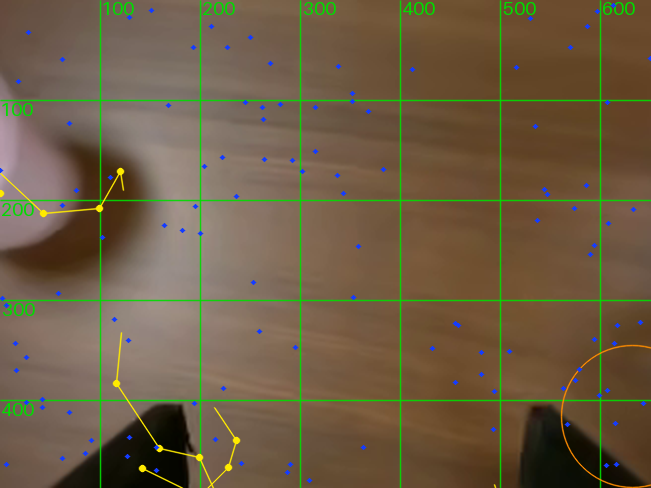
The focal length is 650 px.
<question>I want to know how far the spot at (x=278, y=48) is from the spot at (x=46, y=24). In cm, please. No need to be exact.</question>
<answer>roughly 12 cm</answer>
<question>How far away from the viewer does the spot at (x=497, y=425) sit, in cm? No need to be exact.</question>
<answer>Maybe 29 cm.</answer>
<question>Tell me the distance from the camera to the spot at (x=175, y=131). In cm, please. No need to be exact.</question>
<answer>It's roughly 31 cm from the lens.</answer>
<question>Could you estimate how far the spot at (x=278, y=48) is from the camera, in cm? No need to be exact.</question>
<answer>Somewhere near 31 cm.</answer>
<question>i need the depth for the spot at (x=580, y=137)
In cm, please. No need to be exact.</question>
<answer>30 cm.</answer>
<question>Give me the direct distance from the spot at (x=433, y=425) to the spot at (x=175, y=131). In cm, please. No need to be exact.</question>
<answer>Straight line: 18 cm.</answer>
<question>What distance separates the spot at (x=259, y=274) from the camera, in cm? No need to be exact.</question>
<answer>Around 30 cm.</answer>
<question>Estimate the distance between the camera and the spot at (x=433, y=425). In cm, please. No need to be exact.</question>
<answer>The depth is 29 cm.</answer>
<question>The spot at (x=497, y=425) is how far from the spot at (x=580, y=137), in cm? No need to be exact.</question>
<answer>I get 14 cm.</answer>
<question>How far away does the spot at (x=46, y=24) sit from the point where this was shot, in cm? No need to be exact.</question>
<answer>About 32 cm.</answer>
